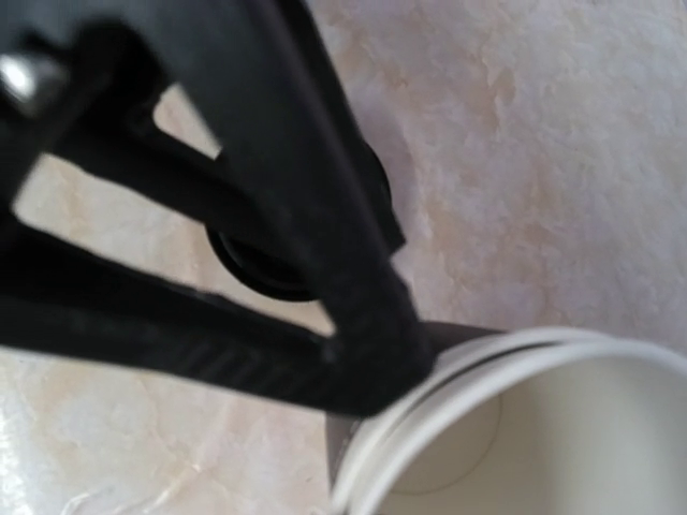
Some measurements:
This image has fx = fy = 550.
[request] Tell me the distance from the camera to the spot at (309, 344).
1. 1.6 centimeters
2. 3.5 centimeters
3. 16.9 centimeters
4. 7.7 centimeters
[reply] 4
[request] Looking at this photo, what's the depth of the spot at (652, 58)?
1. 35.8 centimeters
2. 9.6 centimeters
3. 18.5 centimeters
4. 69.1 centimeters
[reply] 1
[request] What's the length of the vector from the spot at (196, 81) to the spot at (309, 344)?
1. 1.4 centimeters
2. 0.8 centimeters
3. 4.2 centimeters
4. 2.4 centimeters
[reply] 3
